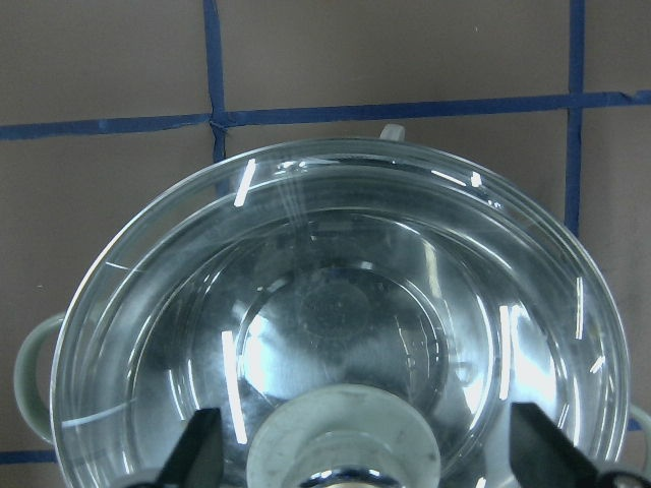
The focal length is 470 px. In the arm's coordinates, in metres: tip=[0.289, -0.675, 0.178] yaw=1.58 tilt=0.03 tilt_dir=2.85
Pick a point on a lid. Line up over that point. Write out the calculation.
Lid: pixel (340, 309)
Where the gripper would land: (362, 415)
Gap right in the image ≈ -0.004 m
Gap up in the image ≈ 0.010 m
Image right, in the arm's axes = (cos(yaw), sin(yaw)) = (cos(1.58), sin(1.58)) = (-0.009, 1.000)
Image up, in the arm's axes = (-sin(yaw), cos(yaw)) = (-1.000, -0.009)
Move = gap right * image right + gap up * image up = -0.004 * (-0.009, 1.000) + 0.010 * (-1.000, -0.009) = (-0.010, -0.004) m
New position = tip + move = (0.289, -0.675) + (-0.010, -0.004) = (0.279, -0.679) m
Length of the move = sqrt((-0.010)^2 + (-0.004)^2) = 0.011 m
Lined up before moving (within 0.02 m)? 0.011 < 0.02, so yes
